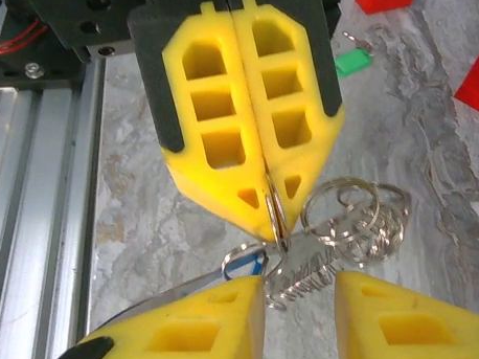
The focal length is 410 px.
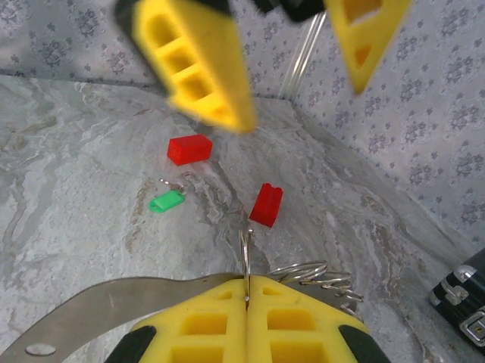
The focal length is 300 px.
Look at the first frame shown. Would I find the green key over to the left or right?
right

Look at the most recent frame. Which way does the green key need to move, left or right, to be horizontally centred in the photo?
right

